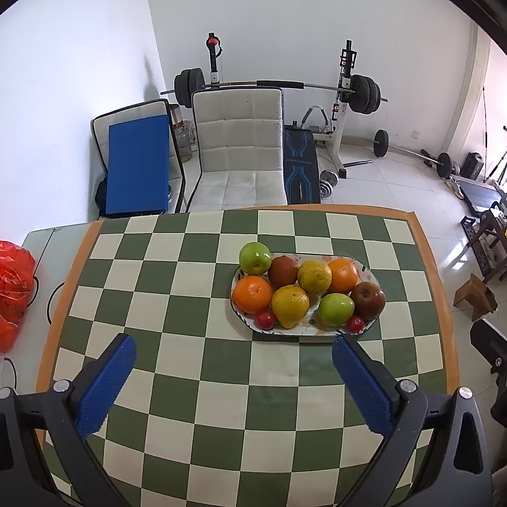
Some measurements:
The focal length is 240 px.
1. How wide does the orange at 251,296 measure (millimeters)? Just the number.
61
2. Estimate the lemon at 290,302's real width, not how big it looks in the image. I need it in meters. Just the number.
0.058
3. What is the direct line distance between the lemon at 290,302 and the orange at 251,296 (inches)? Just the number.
2.4
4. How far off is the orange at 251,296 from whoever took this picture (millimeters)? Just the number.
372
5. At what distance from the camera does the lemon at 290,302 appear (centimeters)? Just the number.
35.1
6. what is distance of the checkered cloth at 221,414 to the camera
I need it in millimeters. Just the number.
325
